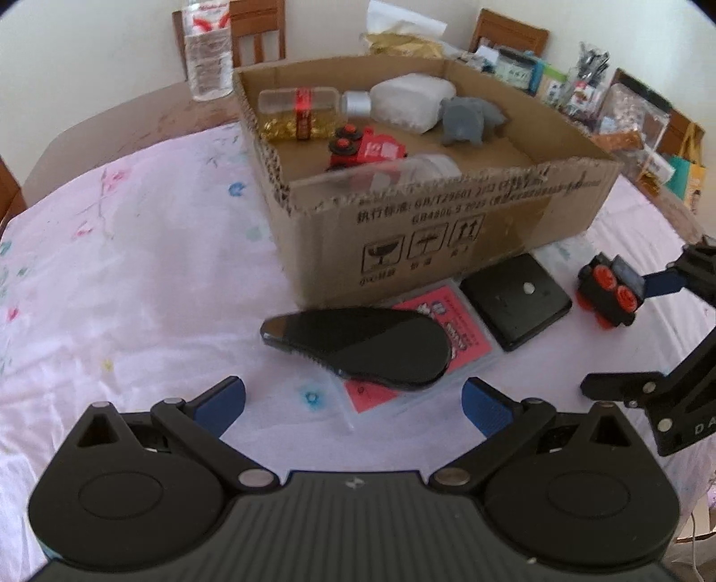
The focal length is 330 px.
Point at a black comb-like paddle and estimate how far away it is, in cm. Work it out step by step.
Position in the image: (367, 340)
Edges: (261, 337), (451, 354)
Size in the image = √((451 - 261)² + (354 - 337)²) = 191 px
Actual size ≈ 8.6 cm
Depth = focal length · actual size / size in the image = 330 · 8.6 / 191 = 14.9 cm
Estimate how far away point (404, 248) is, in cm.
15.1
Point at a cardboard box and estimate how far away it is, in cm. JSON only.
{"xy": [446, 223], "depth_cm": 14.8}
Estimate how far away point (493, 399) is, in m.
0.108
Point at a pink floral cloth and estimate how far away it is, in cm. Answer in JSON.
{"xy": [134, 269], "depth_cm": 18.7}
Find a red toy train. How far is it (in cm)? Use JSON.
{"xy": [362, 152], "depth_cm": 19.5}
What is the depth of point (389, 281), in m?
0.166
